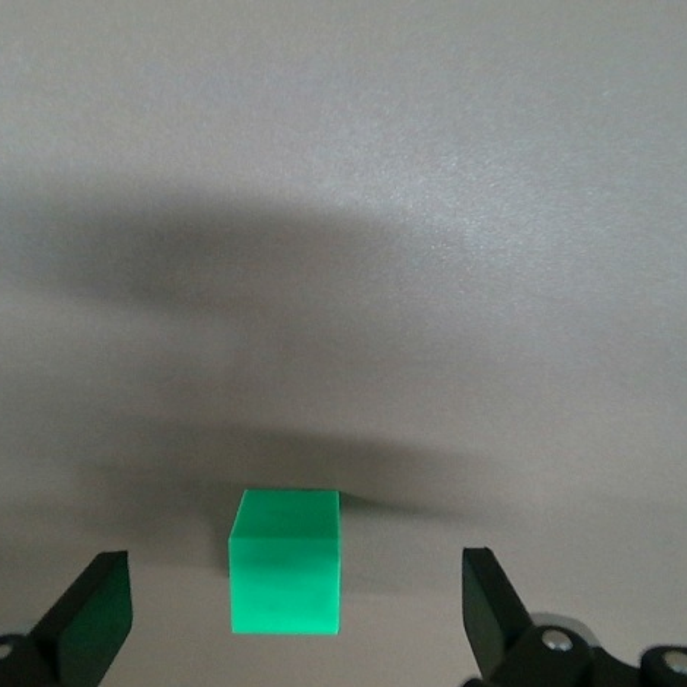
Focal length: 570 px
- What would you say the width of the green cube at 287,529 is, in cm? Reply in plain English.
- The green cube at 287,529 has a width of 3.4 cm.
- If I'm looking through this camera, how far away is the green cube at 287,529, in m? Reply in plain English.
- From the viewpoint of this photo, the green cube at 287,529 is 0.181 m away.
